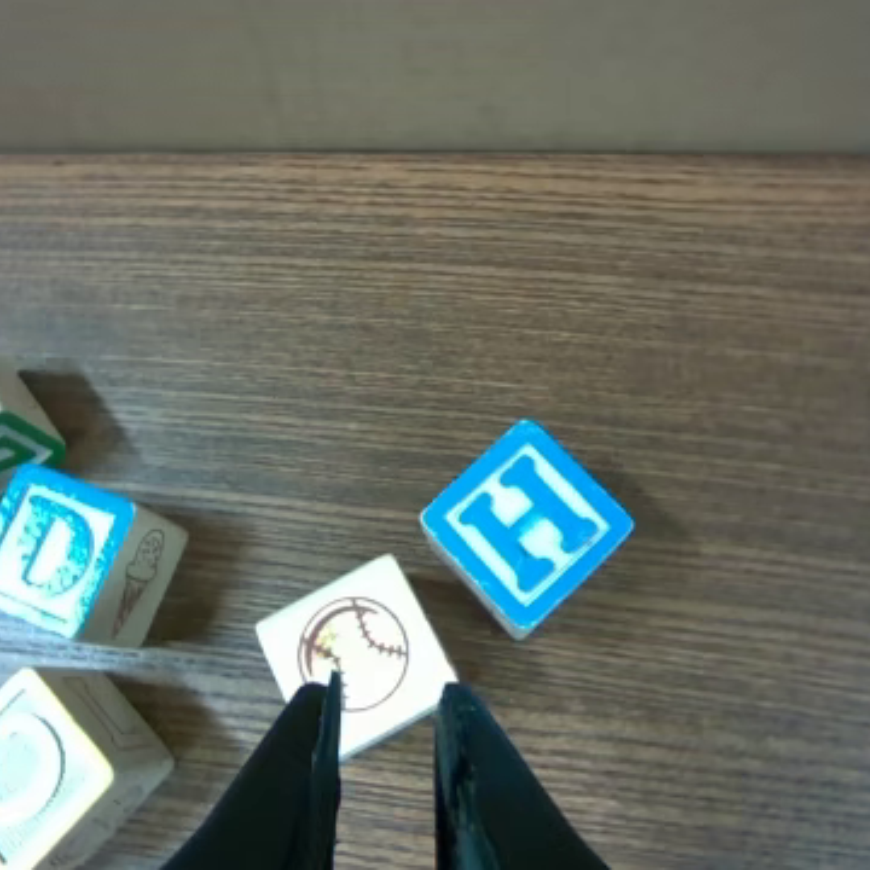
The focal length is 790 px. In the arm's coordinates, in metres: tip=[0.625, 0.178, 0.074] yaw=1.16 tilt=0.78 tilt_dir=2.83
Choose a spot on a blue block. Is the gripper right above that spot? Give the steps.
Blue block: at (525, 523)
Where the gripper would land: (411, 718)
Offset right in the picture ~ 0.022 m
Offset up in the picture ~ 0.035 m
Picture right, in the arm's axes = (cos(yaw), sin(yaw)) = (cos(1.16), sin(1.16)) = (0.399, 0.917)
Picture up, in the arm's axes = (-sin(yaw), cos(yaw)) = (-0.917, 0.399)
Move = offset right * picture right + offset up * picture up = 0.022 * (0.399, 0.917) + 0.035 * (-0.917, 0.399) = (-0.023, 0.034) m
Target = tip + move = (0.625, 0.178) + (-0.023, 0.034) = (0.602, 0.212) m
Distance to move = sqrt((-0.023)**2 + 0.034**2) = 0.041 m
Lined up (within 0.02 m)? 0.041 >= 0.02, so no
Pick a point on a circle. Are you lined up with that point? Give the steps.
Circle: at (354, 641)
Where the gripper would land: (411, 718)
Offset right in the picture ~ -0.010 m
Offset up in the picture ~ 0.013 m
Picture right, in the arm's axes = (cos(yaw), sin(yaw)) = (cos(1.16), sin(1.16)) = (0.399, 0.917)
Picture up, in the arm's axes = (-sin(yaw), cos(yaw)) = (-0.917, 0.399)
Move = offset right * picture right + offset up * picture up = -0.010 * (0.399, 0.917) + 0.013 * (-0.917, 0.399) = (-0.016, -0.004) m
Target = tip + move = (0.625, 0.178) + (-0.016, -0.004) = (0.609, 0.174) m
Distance to move = sqrt((-0.016)**2 + (-0.004)**2) = 0.016 m
Lined up (within 0.02 m)? 0.016 < 0.02, so yes
